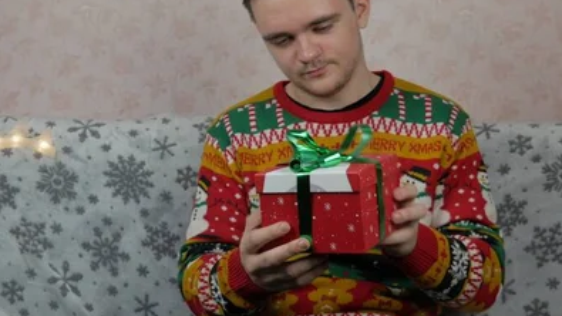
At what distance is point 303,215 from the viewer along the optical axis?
50.5 inches

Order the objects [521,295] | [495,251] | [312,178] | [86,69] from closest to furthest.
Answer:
[312,178] < [495,251] < [521,295] < [86,69]

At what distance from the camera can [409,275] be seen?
58.9 inches

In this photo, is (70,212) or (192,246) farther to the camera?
(70,212)

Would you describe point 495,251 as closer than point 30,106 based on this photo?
Yes

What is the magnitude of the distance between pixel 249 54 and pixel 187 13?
0.17 m

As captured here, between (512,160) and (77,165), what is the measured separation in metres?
0.85

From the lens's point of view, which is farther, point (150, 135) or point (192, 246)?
point (150, 135)

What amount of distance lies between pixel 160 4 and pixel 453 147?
0.93 meters

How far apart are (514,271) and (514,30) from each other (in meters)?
0.55

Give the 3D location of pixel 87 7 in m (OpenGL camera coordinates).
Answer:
(-0.44, 0.34, -2.43)

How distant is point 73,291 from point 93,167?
25cm

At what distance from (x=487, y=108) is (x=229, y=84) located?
560 millimetres

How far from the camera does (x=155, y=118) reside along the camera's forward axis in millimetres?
2180

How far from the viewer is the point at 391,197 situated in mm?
1334

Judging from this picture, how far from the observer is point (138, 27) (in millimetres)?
2410

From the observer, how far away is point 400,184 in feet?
5.00

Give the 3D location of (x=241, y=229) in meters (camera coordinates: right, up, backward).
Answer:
(-0.06, -0.11, -1.70)

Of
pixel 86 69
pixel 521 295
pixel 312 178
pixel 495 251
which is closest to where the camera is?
pixel 312 178

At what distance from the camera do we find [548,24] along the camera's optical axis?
89.9 inches

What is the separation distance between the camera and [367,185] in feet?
4.12

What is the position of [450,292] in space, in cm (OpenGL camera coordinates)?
(24, -19, -154)

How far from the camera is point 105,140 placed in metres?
2.16
